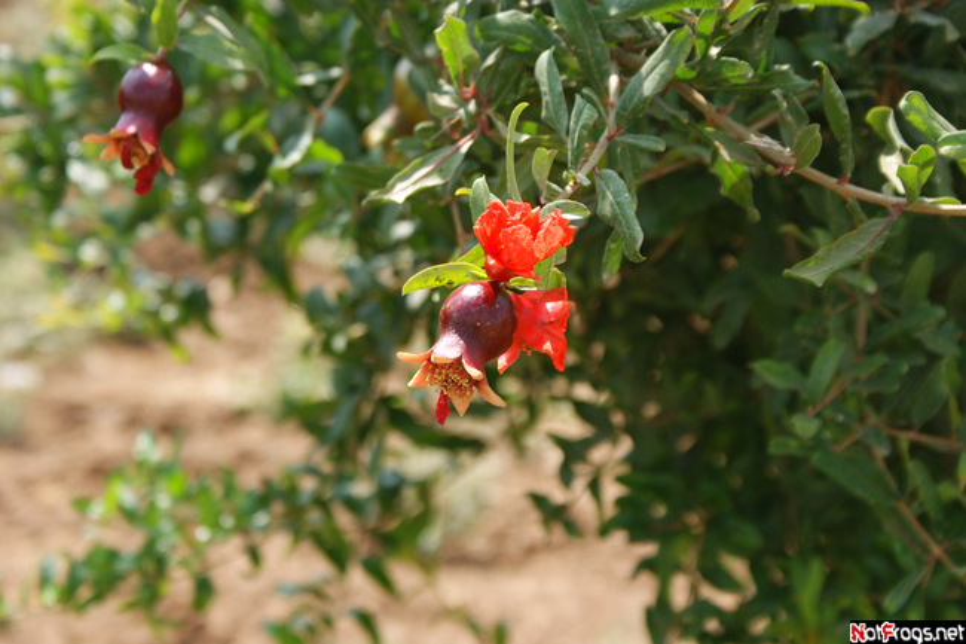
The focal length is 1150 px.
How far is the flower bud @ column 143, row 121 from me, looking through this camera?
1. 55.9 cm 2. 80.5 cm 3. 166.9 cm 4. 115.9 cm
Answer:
1
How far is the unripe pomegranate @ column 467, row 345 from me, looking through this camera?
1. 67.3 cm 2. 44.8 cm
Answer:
2
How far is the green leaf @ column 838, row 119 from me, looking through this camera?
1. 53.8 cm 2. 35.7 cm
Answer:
1
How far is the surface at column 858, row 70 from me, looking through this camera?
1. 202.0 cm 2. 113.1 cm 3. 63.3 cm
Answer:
3
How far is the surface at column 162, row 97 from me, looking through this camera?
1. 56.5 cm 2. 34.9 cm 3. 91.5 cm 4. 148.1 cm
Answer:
1
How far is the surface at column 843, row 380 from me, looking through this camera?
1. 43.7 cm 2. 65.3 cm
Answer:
2
